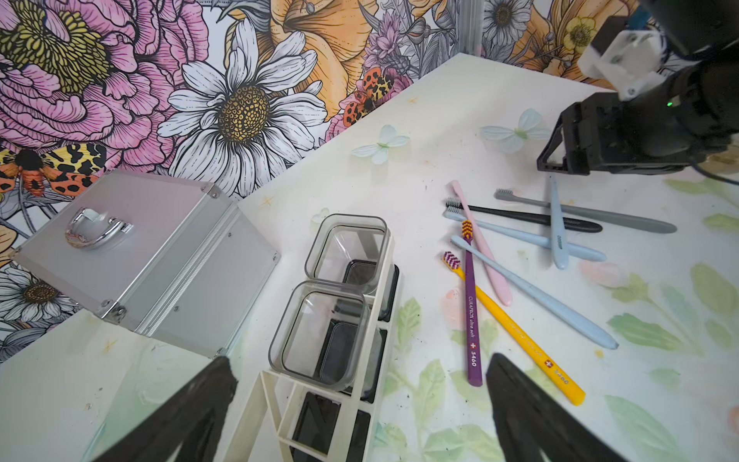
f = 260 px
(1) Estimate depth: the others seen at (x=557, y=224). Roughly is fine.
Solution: 13 inches.
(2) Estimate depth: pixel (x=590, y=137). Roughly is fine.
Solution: 10 inches.
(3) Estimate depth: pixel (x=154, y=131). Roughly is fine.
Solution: 16 inches.
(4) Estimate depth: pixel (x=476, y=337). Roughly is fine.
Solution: 11 inches.
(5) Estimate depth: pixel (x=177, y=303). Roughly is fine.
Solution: 11 inches.
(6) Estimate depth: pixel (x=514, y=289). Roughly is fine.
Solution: 12 inches.
